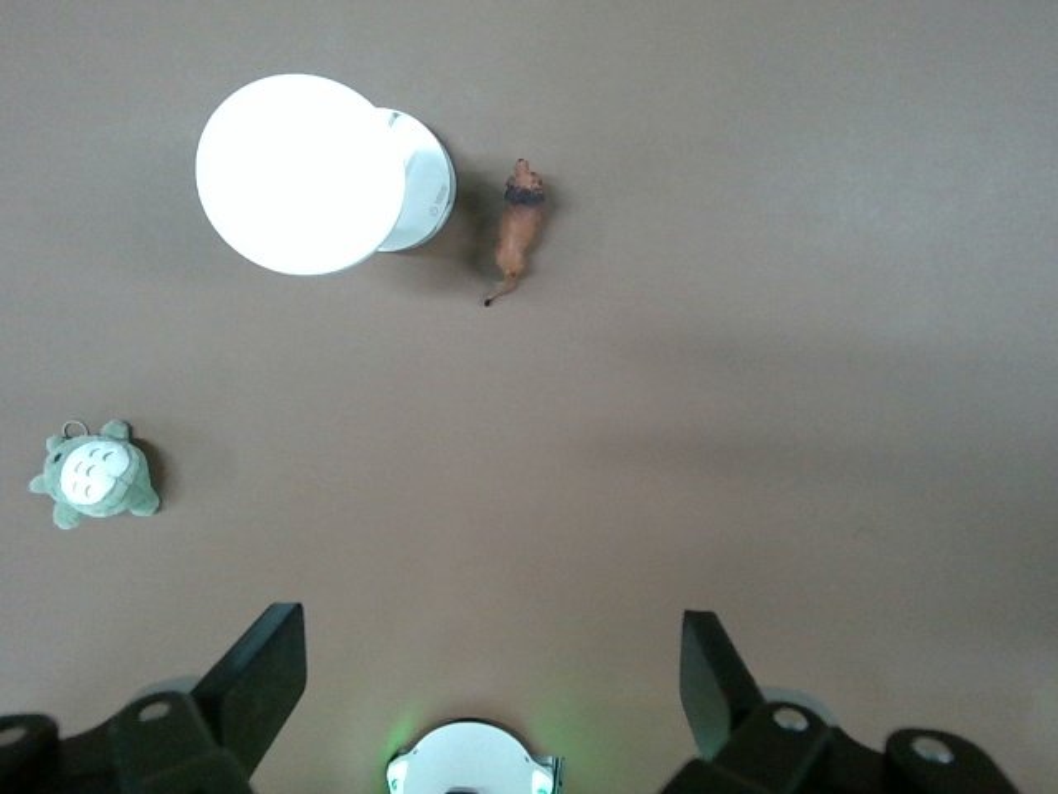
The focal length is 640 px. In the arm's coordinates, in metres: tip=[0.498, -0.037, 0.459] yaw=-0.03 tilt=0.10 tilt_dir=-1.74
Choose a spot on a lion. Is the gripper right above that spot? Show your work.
Lion: at (519, 229)
Where the gripper would land: (529, 380)
Offset right in the image ≈ -0.004 m
Offset up in the image ≈ 0.135 m
Image right, in the arm's axes = (cos(yaw), sin(yaw)) = (cos(-0.03), sin(-0.03)) = (1.000, -0.030)
Image up, in the arm's axes = (-sin(yaw), cos(yaw)) = (0.030, 1.000)
Move = offset right * image right + offset up * image up = -0.004 * (1.000, -0.030) + 0.135 * (0.030, 1.000) = (0.000, 0.135) m
Target = tip + move = (0.498, -0.037) + (0.000, 0.135) = (0.498, 0.098) m
Distance to move = sqrt(0.000^2 + 0.135^2) = 0.135 m
Lined up (within 0.02 m)? 0.135 >= 0.02, so no
